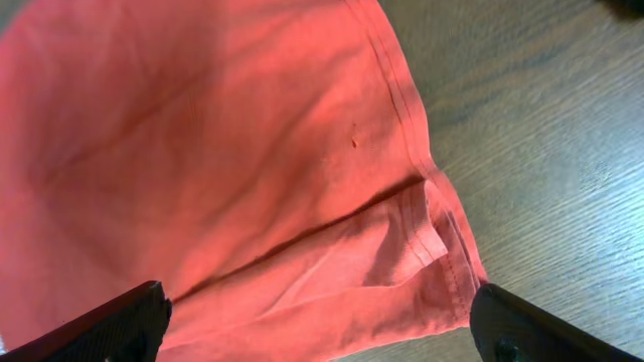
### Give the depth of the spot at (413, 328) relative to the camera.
Estimated at 192 millimeters.

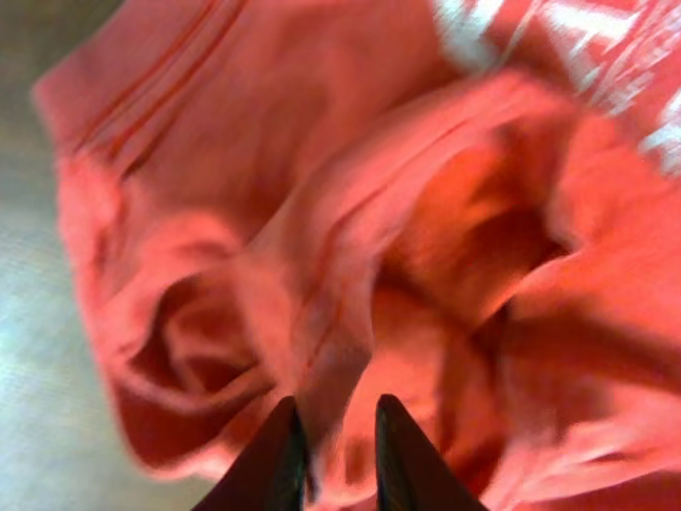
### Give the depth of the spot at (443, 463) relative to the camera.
Estimated at 65 millimeters.

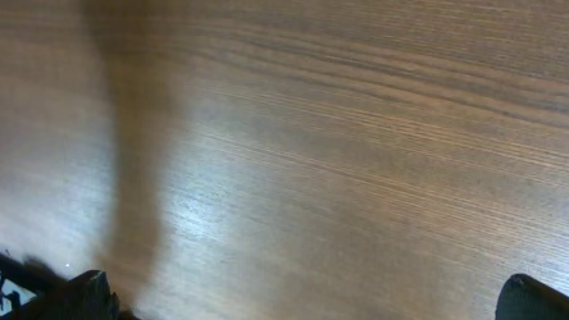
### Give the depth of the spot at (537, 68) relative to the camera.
Estimated at 259 millimeters.

